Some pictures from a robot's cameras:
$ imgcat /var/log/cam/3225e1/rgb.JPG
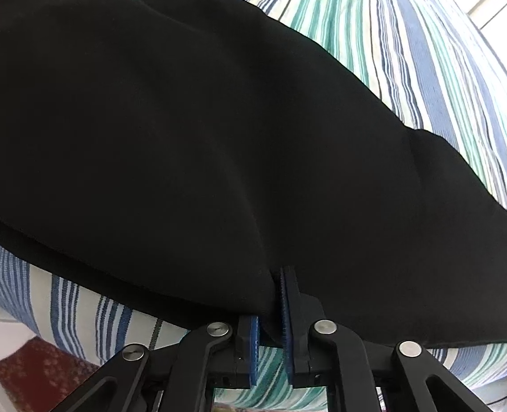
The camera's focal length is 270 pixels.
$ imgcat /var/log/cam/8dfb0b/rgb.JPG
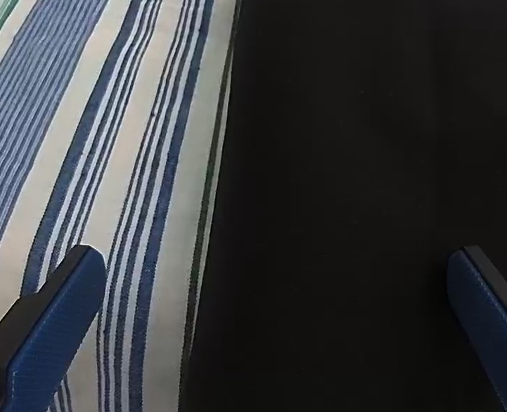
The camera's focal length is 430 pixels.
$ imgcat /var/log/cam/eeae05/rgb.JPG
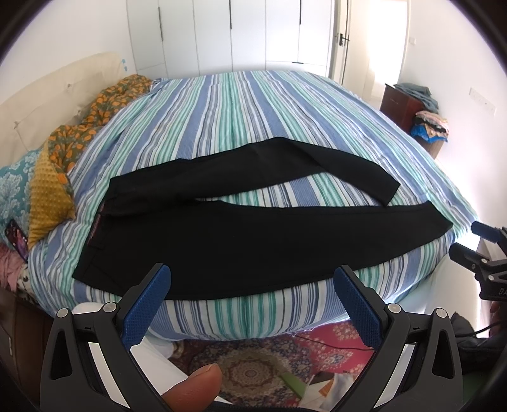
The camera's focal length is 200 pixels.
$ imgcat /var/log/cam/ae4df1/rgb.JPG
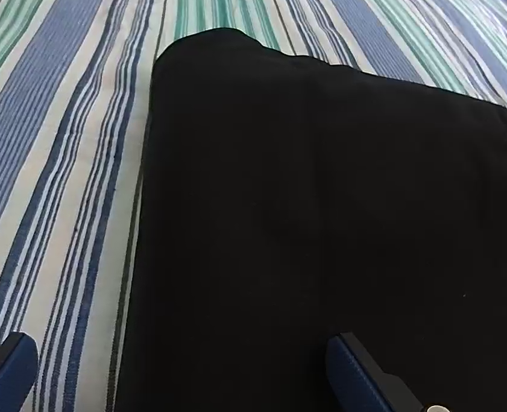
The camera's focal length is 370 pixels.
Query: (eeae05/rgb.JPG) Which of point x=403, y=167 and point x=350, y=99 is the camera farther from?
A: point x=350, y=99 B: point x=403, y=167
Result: A
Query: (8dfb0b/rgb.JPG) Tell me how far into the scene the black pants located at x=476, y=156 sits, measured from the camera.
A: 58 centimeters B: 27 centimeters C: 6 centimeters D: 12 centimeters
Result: D
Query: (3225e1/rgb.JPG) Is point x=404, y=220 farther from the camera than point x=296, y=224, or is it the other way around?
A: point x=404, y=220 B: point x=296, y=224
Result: A
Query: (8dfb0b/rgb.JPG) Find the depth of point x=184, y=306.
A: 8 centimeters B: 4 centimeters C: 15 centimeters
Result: C
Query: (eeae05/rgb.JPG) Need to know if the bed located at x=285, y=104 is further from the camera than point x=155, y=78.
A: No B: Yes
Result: A
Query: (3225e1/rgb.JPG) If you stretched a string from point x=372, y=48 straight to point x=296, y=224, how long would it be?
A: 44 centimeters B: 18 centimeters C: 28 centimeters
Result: C
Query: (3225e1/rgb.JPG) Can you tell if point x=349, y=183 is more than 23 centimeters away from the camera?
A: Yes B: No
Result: B
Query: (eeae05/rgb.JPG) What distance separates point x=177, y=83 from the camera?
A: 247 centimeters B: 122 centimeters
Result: B
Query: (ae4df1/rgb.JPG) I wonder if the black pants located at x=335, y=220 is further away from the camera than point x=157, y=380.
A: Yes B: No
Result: A
